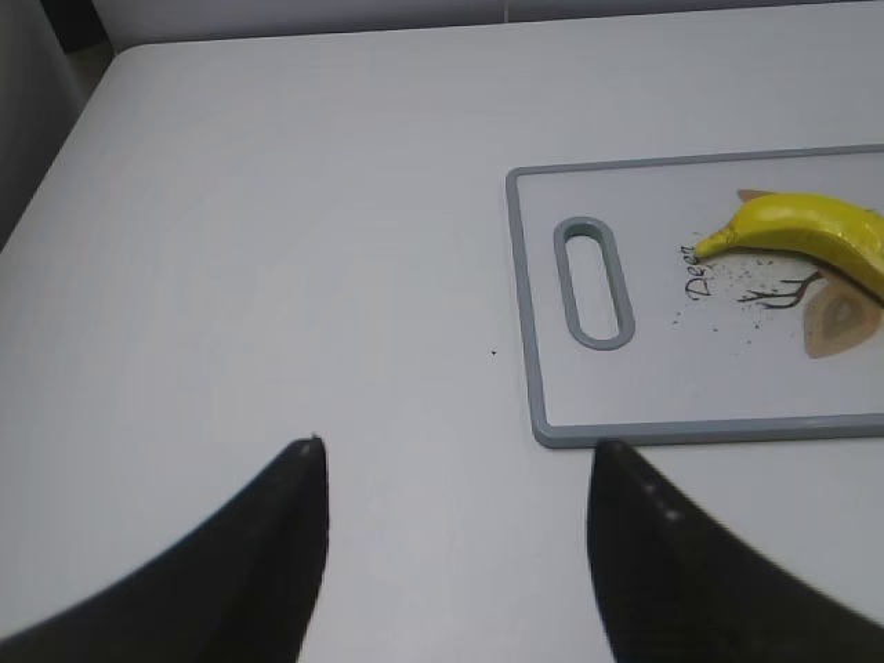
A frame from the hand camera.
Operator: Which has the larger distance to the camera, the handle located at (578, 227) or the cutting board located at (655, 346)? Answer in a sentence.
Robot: When the handle located at (578, 227) and the cutting board located at (655, 346) are compared by camera distance, the farther is the handle.
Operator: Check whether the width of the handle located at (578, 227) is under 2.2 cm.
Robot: no
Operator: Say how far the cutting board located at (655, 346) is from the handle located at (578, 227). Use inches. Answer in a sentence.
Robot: The distance separating the cutting board located at (655, 346) and the handle located at (578, 227) is roughly 4.2 in.
